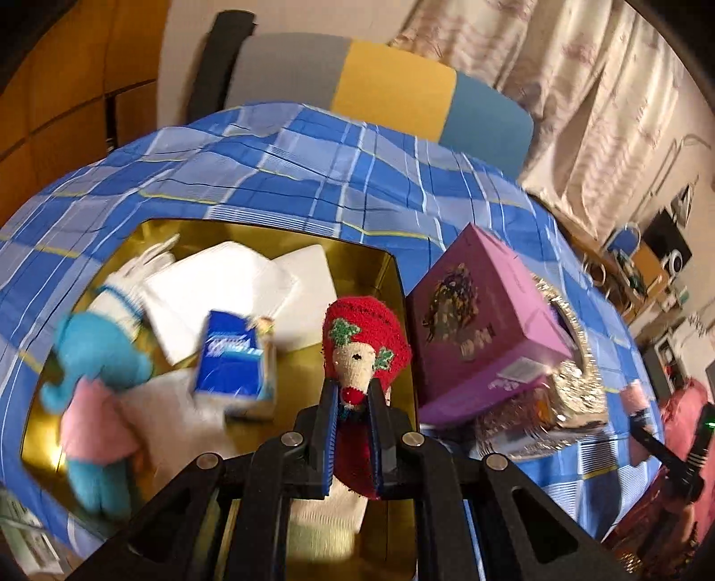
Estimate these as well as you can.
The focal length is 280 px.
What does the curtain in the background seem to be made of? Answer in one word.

Fabric

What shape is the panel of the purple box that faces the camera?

It is roughly rectangular.

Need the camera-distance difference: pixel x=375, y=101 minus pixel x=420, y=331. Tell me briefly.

The gap is 49.8 cm.

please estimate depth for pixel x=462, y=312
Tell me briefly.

Estimated at 15.9 cm.

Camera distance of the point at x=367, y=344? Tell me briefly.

Estimated at 12.4 cm.

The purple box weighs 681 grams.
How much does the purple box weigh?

The purple box weighs 681 grams.

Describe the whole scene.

A black gripper is holding a red knitted item with green decorations above a shiny gold bin, which also has a blue plush toy, white papers or cloths and a small blue packet in it. The bin sits on a blue plaid cover beside a purple box and something shiny and silvery. Behind them are a cushioned panel in grey, yellow and blue, and a patterned curtain.

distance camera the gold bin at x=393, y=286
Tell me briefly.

Its depth is about 24.0 cm.

